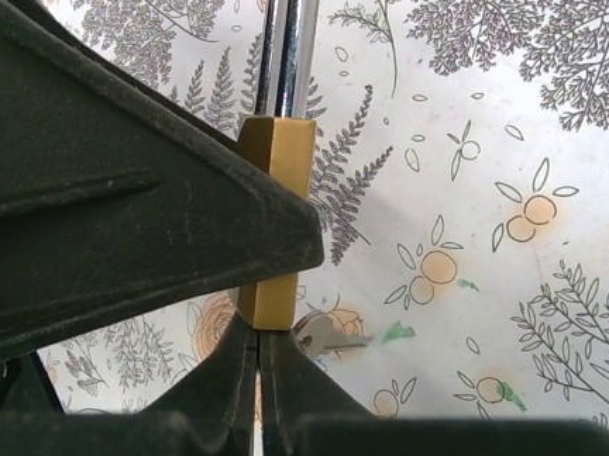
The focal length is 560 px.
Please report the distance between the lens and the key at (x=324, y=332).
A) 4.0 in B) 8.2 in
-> B) 8.2 in
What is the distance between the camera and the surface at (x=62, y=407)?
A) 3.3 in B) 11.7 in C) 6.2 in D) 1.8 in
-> B) 11.7 in
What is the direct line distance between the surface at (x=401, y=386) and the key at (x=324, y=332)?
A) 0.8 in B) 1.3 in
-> B) 1.3 in
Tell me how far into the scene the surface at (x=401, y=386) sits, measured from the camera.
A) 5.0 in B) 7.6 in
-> B) 7.6 in
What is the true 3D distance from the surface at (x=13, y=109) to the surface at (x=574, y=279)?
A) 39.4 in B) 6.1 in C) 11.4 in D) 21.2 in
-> B) 6.1 in
